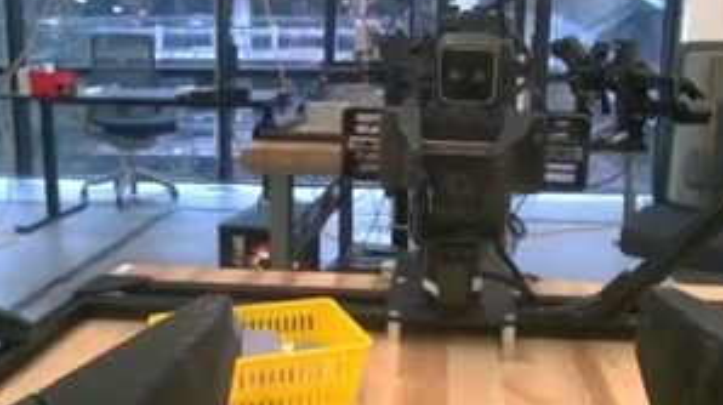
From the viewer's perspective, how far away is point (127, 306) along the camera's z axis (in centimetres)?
78.6

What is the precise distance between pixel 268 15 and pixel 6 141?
5.987ft

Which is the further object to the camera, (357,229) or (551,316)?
(357,229)

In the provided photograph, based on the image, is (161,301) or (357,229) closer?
(161,301)

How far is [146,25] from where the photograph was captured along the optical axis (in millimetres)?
4603

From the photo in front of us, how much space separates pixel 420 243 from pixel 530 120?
236 mm

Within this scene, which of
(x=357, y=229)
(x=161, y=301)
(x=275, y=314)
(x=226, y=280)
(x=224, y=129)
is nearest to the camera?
(x=275, y=314)

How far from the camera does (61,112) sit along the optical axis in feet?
15.952

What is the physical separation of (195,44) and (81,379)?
4698 millimetres

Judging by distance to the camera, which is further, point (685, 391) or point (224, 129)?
point (224, 129)

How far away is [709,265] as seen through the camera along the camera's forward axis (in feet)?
7.828

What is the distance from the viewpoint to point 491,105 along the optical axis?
1.918ft

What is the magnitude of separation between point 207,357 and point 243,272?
870 mm

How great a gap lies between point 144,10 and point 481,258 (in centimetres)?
423.6

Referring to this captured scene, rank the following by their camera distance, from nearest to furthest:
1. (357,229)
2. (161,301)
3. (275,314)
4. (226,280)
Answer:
1. (275,314)
2. (161,301)
3. (226,280)
4. (357,229)

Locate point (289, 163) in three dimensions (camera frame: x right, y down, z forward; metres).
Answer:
(-0.181, -0.098, 1.999)

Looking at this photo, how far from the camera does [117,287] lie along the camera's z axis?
0.824 meters

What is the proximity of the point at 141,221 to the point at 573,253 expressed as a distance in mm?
2433

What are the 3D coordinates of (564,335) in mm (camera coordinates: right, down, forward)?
(191, 126, 739)

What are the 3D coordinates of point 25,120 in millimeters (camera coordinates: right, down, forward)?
(-2064, -507, 4840)

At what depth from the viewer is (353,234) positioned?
307.9 centimetres

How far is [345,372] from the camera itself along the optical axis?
1.900 ft

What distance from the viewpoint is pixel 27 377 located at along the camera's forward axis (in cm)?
65.1
